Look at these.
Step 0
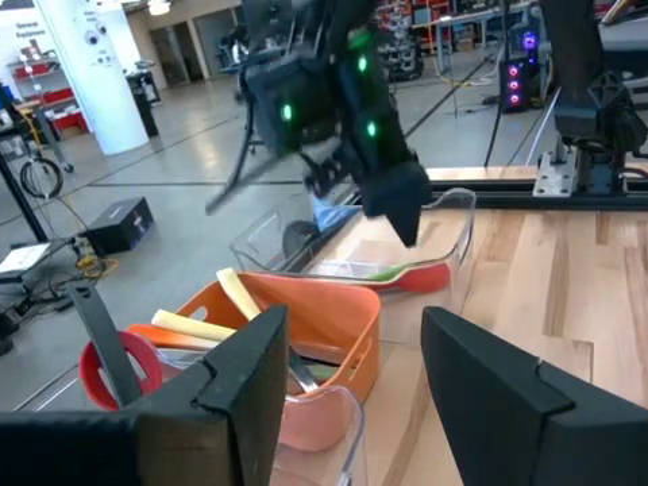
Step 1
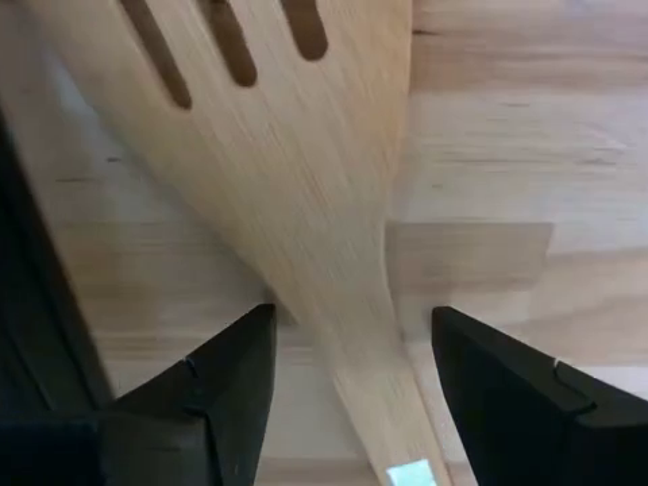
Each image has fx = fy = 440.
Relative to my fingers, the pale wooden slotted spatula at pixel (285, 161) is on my left.
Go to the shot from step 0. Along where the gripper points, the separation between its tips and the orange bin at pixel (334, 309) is 295 mm.
